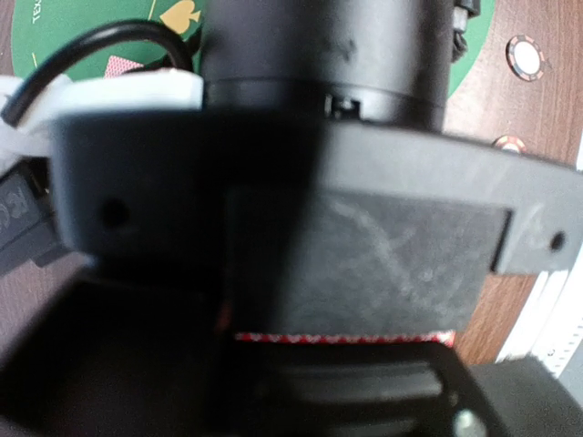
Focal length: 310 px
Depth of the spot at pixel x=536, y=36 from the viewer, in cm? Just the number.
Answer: 17.2
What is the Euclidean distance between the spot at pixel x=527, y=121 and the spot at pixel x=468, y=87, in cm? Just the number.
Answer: 6.3
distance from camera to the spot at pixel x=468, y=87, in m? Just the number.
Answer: 0.192
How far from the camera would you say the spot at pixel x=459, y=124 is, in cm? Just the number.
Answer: 20.0
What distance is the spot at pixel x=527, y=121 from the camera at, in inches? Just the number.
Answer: 7.6
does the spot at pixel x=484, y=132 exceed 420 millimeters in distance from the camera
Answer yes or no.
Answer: No.
